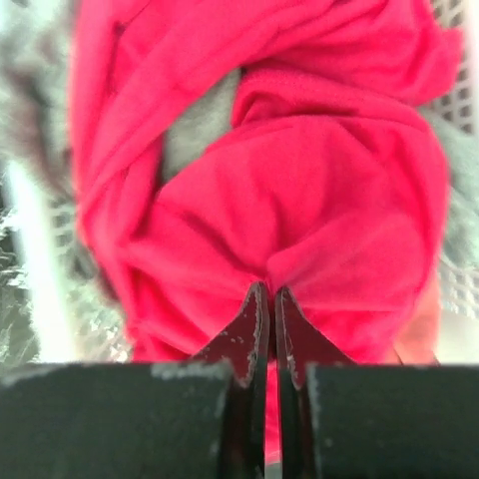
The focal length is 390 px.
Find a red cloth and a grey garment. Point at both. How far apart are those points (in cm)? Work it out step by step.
Red cloth: at (318, 199), depth ~ 17.0 cm
Grey garment: at (469, 232), depth ~ 21.2 cm
Offset in the image plane ~ 8.8 cm
Depth offset = 21.2 - 17.0 = 4.2 cm
Straight-line distance = sqrt(offset in the image plane**2 + depth offset**2) = sqrt(8.8**2 + 4.2**2) = 9.8 cm
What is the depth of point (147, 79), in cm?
16.9
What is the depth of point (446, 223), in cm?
21.4
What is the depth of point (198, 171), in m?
0.173
